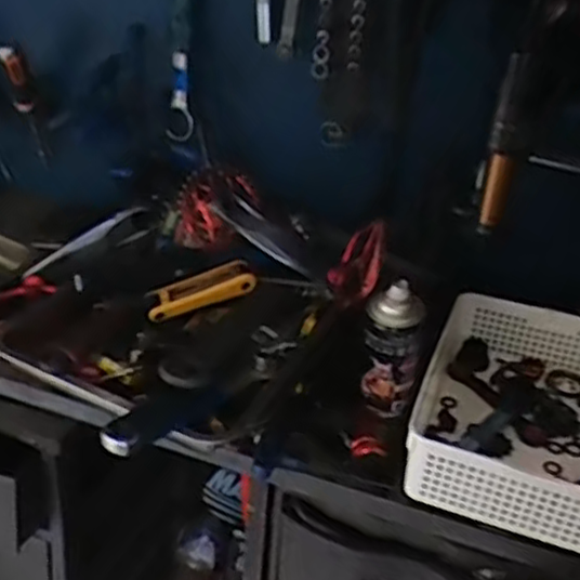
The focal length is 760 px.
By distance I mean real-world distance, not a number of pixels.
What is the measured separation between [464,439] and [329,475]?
15.9cm

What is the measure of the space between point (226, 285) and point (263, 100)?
30.5 centimetres

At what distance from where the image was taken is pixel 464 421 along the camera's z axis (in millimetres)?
868

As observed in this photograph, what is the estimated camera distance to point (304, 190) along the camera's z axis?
1.12 metres

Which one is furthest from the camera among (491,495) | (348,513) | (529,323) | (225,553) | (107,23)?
(225,553)

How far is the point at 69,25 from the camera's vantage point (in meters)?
1.12

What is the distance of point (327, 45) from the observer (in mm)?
975

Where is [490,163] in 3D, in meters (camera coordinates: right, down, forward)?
(0.195, -0.122, 0.735)

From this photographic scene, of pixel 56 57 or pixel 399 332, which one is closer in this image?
pixel 399 332

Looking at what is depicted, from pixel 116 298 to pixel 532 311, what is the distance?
51.4 cm

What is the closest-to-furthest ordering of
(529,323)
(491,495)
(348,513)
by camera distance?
(491,495) < (348,513) < (529,323)

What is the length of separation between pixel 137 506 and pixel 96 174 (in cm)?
65.7

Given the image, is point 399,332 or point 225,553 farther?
point 225,553

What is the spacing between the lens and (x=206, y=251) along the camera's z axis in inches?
38.50

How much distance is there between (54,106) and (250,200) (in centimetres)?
37.7

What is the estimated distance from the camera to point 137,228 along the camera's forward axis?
109.0 cm

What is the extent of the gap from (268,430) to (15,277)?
42.5 cm

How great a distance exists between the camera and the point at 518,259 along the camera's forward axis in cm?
91.1

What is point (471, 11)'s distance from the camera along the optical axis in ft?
2.78

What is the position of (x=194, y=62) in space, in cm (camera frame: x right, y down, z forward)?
(-13.3, -31.8, 107.2)

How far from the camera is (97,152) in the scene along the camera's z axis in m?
1.17

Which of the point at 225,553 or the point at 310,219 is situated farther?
the point at 225,553

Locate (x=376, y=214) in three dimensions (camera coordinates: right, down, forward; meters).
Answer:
(0.117, -0.102, 1.033)
